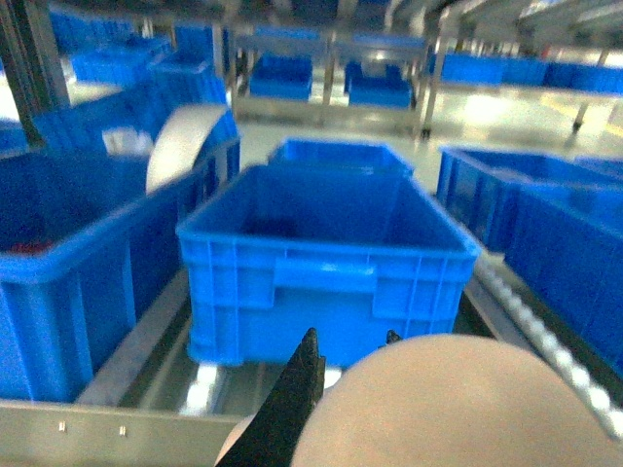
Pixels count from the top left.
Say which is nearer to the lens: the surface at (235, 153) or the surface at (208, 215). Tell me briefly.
The surface at (208, 215).
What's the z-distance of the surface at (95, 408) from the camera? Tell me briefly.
Looks like 34.1 cm.
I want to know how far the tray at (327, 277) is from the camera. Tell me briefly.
About 36.7 cm.
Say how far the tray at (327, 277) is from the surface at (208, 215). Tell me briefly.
Around 16.3 cm.
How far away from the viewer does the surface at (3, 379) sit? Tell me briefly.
Close to 34.8 cm.
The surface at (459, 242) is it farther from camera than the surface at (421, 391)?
Yes.
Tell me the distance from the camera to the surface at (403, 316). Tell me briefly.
It's 40.3 cm away.
